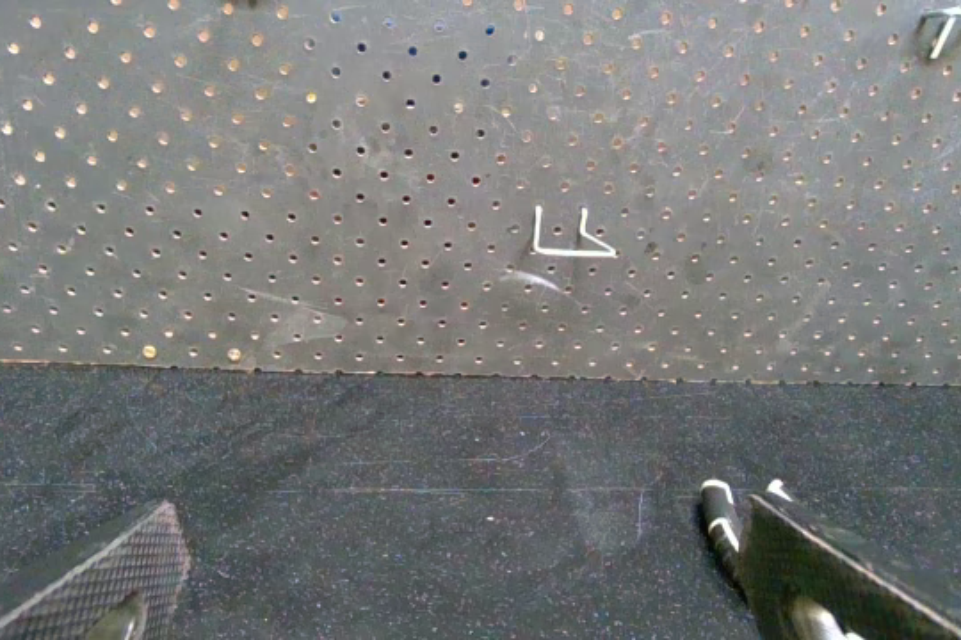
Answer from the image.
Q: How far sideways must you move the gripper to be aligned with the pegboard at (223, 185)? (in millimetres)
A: left 140 mm
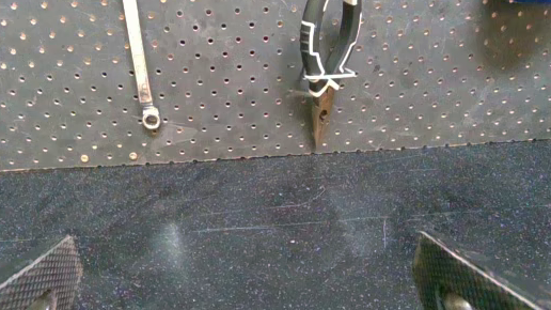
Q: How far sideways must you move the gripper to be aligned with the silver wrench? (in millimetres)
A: left 109 mm
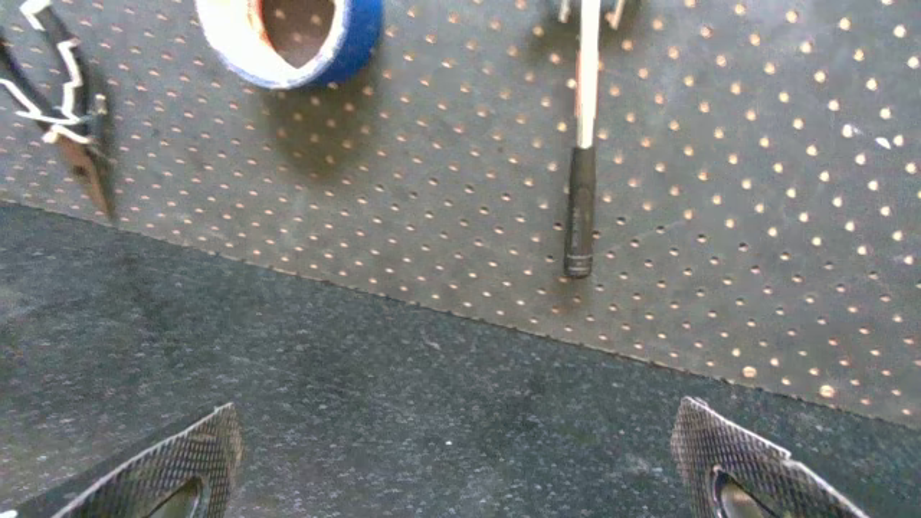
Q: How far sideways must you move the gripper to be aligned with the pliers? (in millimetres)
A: left 297 mm
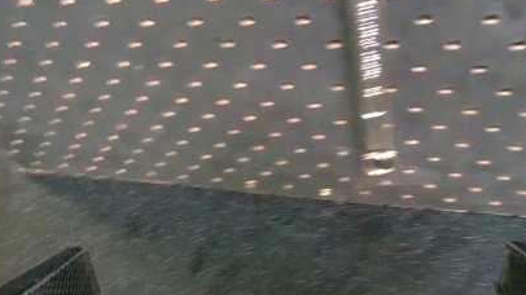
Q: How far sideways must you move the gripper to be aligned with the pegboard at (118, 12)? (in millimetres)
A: left 92 mm
